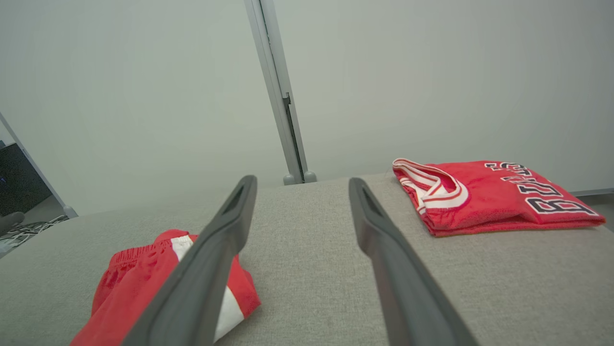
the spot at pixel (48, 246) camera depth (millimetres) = 454
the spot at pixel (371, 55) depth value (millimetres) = 600
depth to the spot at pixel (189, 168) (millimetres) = 811
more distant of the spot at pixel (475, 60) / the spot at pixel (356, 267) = spot at pixel (475, 60)
